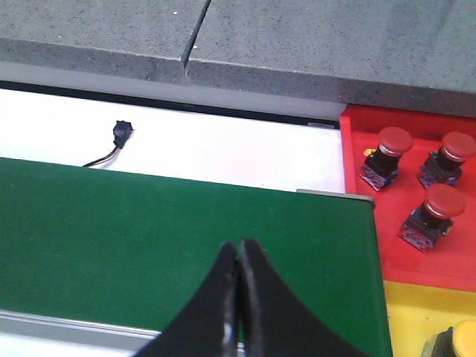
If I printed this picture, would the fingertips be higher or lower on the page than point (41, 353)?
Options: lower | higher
higher

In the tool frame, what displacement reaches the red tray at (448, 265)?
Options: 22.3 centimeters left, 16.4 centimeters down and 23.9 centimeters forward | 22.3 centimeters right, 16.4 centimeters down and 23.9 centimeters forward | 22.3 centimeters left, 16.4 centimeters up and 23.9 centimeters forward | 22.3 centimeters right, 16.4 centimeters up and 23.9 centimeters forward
22.3 centimeters right, 16.4 centimeters down and 23.9 centimeters forward

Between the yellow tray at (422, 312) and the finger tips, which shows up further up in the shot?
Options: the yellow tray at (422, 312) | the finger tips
the finger tips

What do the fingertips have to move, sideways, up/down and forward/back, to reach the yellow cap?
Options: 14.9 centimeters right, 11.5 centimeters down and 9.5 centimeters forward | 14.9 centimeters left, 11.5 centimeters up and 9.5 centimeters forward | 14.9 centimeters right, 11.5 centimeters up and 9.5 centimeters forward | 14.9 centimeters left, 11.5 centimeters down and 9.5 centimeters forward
14.9 centimeters right, 11.5 centimeters down and 9.5 centimeters forward

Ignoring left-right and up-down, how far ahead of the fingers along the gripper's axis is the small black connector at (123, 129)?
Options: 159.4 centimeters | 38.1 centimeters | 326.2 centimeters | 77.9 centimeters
38.1 centimeters

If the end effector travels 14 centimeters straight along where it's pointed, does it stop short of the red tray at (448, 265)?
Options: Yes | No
Yes

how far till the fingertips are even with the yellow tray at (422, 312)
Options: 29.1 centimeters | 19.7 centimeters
19.7 centimeters

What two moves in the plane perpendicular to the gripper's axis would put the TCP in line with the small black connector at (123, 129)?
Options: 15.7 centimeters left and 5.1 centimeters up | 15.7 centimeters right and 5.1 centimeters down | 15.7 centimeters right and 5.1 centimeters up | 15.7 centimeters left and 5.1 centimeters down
15.7 centimeters left and 5.1 centimeters down

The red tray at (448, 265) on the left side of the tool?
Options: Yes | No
No

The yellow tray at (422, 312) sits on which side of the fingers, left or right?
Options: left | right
right

